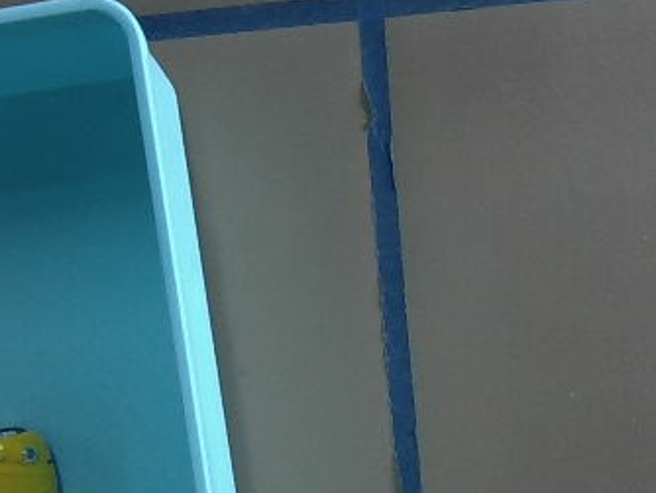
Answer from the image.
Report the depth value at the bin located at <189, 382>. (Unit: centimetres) Approximately 27.2 cm.
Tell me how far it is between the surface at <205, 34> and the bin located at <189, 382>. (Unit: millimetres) Approximately 148 mm.
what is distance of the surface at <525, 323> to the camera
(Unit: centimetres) Approximately 36.3 cm.
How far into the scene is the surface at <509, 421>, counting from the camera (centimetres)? Approximately 36.7 cm.
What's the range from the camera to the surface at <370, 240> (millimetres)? Approximately 361 mm.
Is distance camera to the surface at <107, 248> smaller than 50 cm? Yes.
